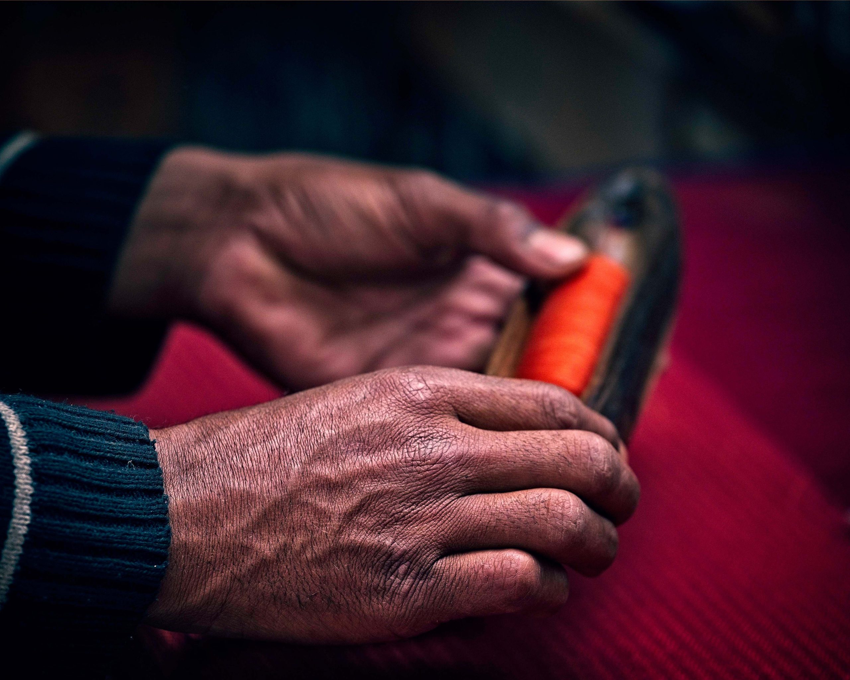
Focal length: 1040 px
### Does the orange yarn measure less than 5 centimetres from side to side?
Yes.

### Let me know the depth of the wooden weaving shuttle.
39.0 centimetres.

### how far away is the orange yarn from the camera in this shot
37.3 centimetres.

